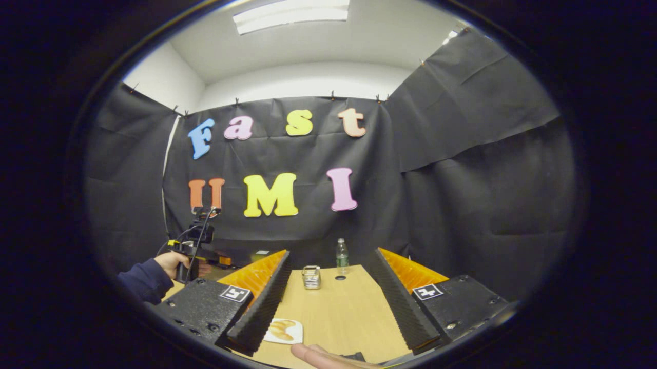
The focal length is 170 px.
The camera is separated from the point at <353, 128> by 46.0 inches.
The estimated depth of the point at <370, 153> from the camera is 43.8 inches.
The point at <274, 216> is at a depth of 39.4 inches.
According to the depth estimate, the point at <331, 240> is 39.8 inches from the camera.
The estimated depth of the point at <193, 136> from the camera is 38.4 inches.
